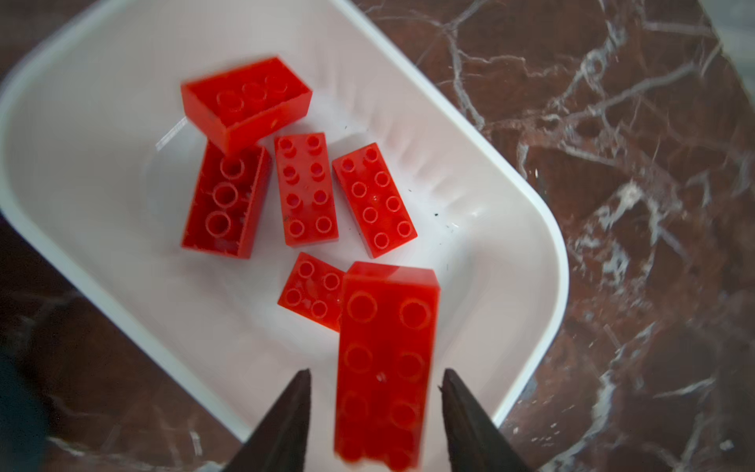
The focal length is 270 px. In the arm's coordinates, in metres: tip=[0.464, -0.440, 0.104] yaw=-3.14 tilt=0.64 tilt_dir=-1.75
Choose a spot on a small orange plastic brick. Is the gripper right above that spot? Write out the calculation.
Small orange plastic brick: pixel (310, 295)
Going straight down, the gripper lands at: (374, 388)
Gap right in the image ≈ -0.028 m
Gap up in the image ≈ 0.027 m
Image right, in the arm's axes = (cos(yaw), sin(yaw)) = (cos(-3.14), sin(-3.14)) = (-1.000, -0.002)
Image up, in the arm's axes = (-sin(yaw), cos(yaw)) = (0.002, -1.000)
Move = gap right × image right + gap up × image up = -0.028 × (-1.000, -0.002) + 0.027 × (0.002, -1.000) = (0.028, -0.027) m
New position = tip + move = (0.464, -0.440) + (0.028, -0.027) = (0.492, -0.467) m
Length of the move = √(0.028² + (-0.027)²) = 0.039 m
Lined up (within 0.02 m)? 0.039 ≥ 0.02, so no
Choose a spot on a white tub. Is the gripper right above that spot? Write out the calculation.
White tub: pixel (100, 159)
Going straight down, the gripper lands at: (374, 388)
Gap right in the image ≈ -0.134 m
Gap up in the image ≈ 0.092 m
Image right, in the arm's axes = (cos(yaw), sin(yaw)) = (cos(-3.14), sin(-3.14)) = (-1.000, -0.002)
Image up, in the arm's axes = (-sin(yaw), cos(yaw)) = (0.002, -1.000)
Move = gap right × image right + gap up × image up = -0.134 × (-1.000, -0.002) + 0.092 × (0.002, -1.000) = (0.134, -0.092) m
New position = tip + move = (0.464, -0.440) + (0.134, -0.092) = (0.598, -0.532) m
Length of the move = √(0.134² + (-0.092)²) = 0.163 m
Lined up (within 0.02 m)? 0.163 ≥ 0.02, so no
